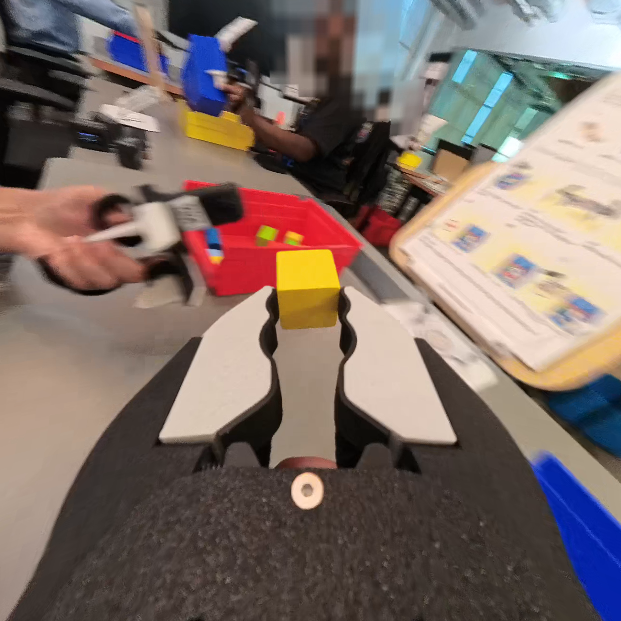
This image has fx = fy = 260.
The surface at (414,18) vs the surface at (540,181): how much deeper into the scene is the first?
4076 mm

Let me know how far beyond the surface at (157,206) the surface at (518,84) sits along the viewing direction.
4772 mm

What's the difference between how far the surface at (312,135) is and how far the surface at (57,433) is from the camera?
884 mm

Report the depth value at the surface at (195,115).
1059 mm

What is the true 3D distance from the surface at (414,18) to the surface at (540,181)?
6469 mm

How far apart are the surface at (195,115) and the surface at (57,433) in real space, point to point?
1247 mm

